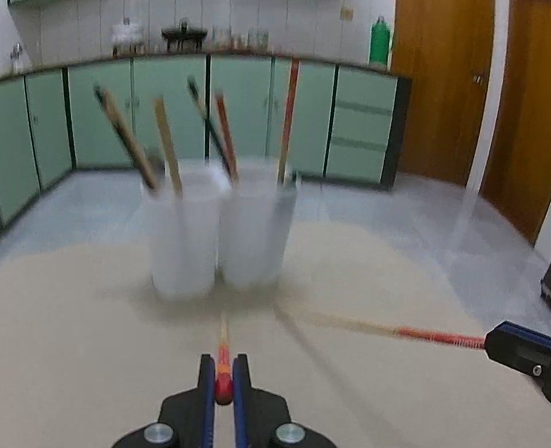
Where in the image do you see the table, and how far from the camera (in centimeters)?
(49,364), 24.6 centimeters

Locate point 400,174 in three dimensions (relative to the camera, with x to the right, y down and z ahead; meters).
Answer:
(1.007, -0.420, 2.707)

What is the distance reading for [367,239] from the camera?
51.9cm

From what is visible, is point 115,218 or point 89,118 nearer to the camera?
point 115,218

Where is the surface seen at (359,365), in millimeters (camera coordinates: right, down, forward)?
(81, 126, 298)

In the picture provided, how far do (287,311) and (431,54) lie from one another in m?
2.709

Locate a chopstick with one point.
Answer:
(222, 358)

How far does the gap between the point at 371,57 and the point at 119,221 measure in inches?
71.21

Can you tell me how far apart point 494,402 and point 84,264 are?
0.487 metres

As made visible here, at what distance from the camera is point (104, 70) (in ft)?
6.083

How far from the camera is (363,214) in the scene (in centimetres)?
188.2

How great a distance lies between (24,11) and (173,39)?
130.4 cm

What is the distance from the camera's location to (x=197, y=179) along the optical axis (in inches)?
13.51

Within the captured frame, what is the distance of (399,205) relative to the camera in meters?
2.071

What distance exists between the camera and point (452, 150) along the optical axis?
266.2cm

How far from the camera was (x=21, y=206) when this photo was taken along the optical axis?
1514 mm

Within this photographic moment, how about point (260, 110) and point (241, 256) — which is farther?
point (260, 110)

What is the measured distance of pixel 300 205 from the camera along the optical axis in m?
1.890

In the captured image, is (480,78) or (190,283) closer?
(190,283)
